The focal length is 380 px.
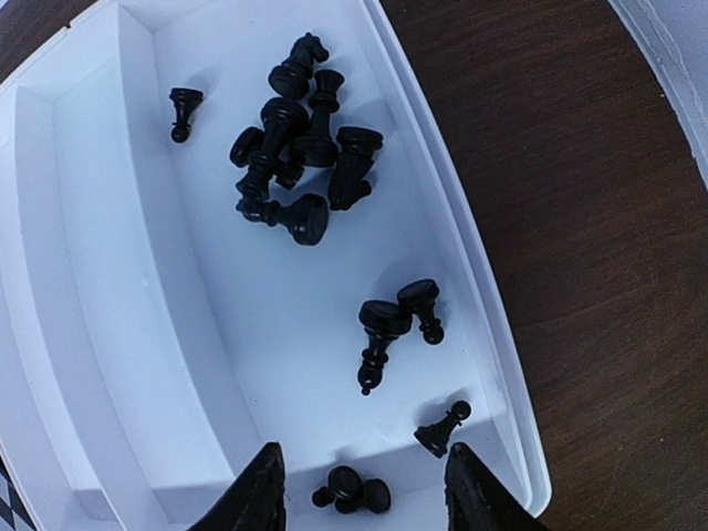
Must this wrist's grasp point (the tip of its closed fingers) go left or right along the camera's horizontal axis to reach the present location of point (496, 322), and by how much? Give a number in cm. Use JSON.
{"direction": "right", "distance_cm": 3.9}

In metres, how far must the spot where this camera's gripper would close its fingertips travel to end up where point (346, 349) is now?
0.06

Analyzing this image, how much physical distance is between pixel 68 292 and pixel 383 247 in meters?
0.16

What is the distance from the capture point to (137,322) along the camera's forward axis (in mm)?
156

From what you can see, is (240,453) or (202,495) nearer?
(240,453)

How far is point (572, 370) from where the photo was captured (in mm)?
143

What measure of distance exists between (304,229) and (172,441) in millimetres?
126

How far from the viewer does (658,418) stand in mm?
139

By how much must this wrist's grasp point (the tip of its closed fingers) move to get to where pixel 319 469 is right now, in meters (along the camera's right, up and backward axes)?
(-0.019, -0.037, -0.056)

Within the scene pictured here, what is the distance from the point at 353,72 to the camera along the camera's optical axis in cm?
14.6

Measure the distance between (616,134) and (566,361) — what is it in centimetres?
10.8

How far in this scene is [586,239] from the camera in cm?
14.2

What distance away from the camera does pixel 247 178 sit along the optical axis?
0.13 m

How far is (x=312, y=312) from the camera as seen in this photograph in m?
0.15

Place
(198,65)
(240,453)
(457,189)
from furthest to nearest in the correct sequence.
1. (198,65)
2. (240,453)
3. (457,189)

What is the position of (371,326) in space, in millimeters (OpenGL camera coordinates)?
(4, -23, -132)

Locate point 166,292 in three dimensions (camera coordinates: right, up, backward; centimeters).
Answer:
(-7.0, -1.1, -12.4)

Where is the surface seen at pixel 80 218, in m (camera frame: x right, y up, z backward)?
(-0.147, 0.023, -0.159)

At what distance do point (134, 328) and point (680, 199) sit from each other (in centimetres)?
27.7

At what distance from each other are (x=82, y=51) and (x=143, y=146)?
0.09m

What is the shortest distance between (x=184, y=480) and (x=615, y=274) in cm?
23.0

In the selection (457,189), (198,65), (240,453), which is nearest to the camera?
(457,189)

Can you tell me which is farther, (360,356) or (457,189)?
(360,356)

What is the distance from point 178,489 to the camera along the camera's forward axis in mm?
155

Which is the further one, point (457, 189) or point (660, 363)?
point (660, 363)

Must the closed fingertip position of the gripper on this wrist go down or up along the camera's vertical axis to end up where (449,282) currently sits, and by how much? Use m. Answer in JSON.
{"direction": "up", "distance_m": 0.047}

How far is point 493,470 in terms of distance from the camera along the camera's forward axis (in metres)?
0.14
